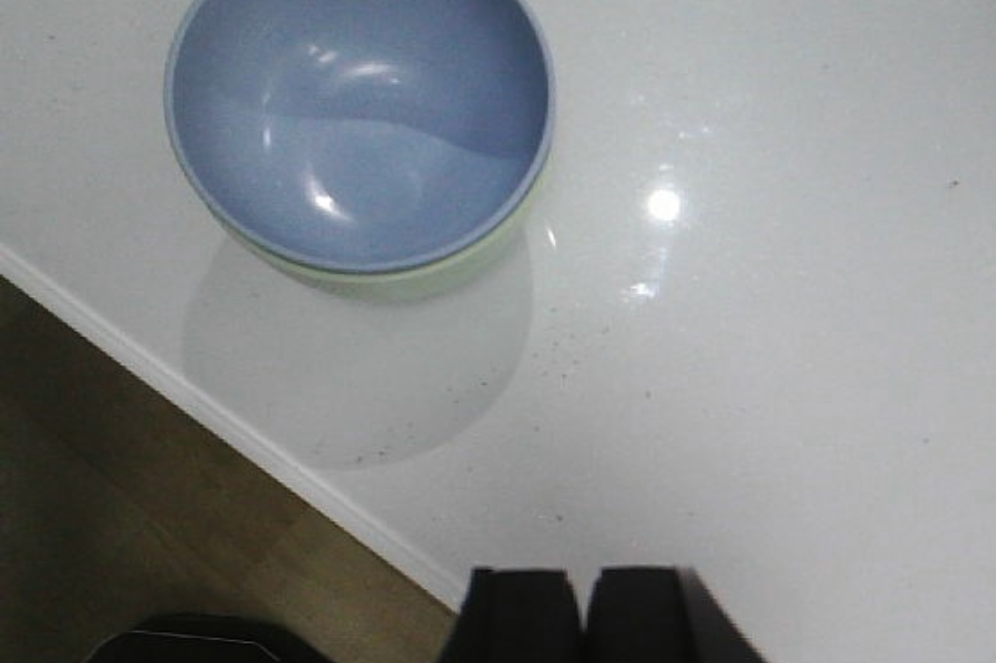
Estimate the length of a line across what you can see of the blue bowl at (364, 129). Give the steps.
Real size ~ 12.5 cm
Edge pixels: (169, 131), (550, 131)
Size in pixels = 550 - 169 = 381 px
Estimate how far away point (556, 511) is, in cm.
32.3
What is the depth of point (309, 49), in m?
0.34
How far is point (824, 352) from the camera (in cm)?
34.3
